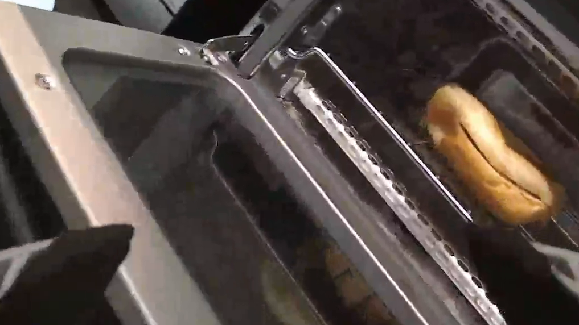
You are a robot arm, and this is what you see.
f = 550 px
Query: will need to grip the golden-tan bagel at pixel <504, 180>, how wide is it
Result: 3.5cm
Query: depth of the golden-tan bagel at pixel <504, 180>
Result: 31.7cm
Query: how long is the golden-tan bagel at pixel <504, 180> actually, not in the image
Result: 9.5cm
